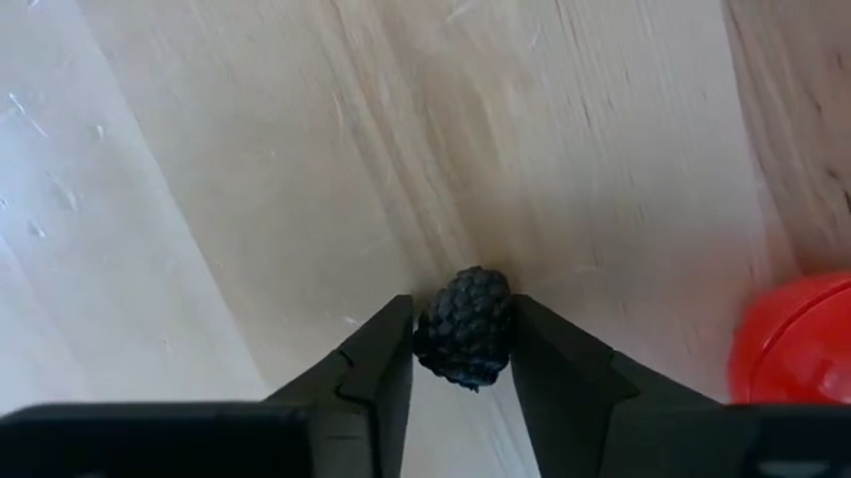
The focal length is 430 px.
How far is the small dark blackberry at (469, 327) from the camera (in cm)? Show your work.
Actual span ~ 2.8 cm
Edges: (445, 377), (498, 271)
Apparent span = sqrt((498 - 445)**2 + (377 - 271)**2) = 119 px
Distance from the camera = focal length * actual span / apparent span = 430 * 2.8 / 119 = 10.1 cm
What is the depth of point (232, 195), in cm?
10.5
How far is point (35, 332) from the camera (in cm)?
11.2
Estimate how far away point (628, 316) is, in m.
0.113
